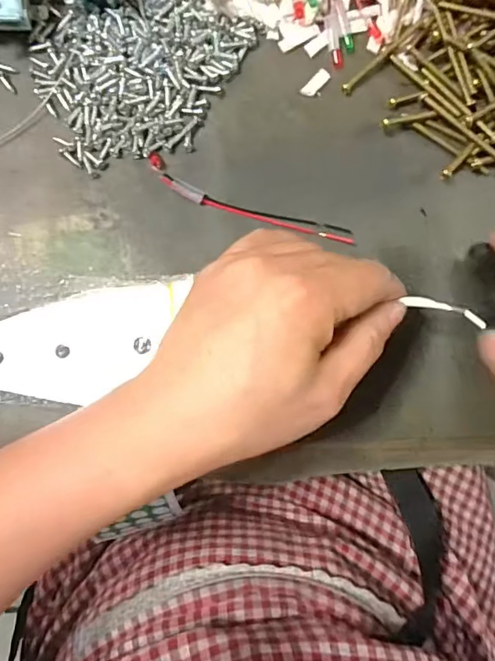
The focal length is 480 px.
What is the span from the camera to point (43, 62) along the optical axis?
0.253m

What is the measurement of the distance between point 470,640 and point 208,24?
1.427 feet

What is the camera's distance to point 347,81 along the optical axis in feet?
0.869

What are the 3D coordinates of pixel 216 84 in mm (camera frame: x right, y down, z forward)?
(-18, -138, 260)

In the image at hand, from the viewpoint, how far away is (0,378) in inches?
9.28

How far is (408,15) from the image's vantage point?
0.264 m

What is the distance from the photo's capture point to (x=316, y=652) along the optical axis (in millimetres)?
249

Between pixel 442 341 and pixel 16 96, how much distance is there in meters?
0.274

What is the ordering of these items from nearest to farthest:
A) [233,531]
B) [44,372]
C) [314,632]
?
[44,372], [314,632], [233,531]

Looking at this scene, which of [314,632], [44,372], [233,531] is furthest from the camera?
[233,531]

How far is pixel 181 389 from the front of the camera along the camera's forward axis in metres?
0.176

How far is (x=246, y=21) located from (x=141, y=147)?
0.305 ft

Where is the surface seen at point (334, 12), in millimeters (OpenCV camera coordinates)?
(48, -177, 260)

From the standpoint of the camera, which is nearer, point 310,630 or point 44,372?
point 44,372

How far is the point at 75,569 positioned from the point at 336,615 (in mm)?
194

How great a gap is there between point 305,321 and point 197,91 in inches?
6.47

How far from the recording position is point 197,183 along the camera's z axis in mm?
260

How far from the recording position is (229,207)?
260 millimetres

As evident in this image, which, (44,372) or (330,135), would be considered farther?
(330,135)

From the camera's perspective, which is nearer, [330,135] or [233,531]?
[330,135]

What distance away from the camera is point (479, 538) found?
399 mm

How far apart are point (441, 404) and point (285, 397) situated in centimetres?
13.4

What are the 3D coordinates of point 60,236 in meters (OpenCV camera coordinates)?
(-0.103, -0.052, 0.254)
